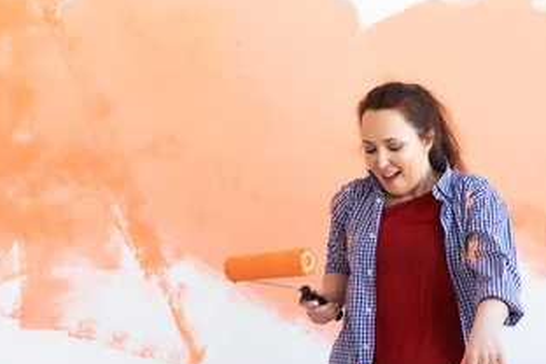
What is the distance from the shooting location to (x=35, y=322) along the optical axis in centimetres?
262

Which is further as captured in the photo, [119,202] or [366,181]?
[119,202]

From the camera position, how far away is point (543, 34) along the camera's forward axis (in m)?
2.76

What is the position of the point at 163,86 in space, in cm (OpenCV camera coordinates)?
(-25, -22, 269)

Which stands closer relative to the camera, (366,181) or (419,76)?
(366,181)

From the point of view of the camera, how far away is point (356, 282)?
210 cm

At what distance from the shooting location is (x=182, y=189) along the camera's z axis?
2.68m

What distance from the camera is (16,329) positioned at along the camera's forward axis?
262 centimetres

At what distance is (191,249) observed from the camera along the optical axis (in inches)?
105

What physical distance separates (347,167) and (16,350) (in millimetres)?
867

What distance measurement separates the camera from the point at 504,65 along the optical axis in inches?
108

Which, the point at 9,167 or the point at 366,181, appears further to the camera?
the point at 9,167

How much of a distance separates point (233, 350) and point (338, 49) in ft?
2.46

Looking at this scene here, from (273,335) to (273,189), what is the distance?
1.12 feet

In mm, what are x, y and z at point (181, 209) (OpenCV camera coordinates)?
(-213, 63, 2682)

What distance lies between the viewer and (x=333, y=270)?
7.36 ft

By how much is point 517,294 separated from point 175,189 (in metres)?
0.95

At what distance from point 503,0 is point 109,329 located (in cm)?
122

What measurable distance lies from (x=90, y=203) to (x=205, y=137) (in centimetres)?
31

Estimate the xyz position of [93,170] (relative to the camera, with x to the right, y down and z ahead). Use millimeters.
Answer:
(-411, -26, 2662)

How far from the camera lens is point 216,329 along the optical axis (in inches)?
105
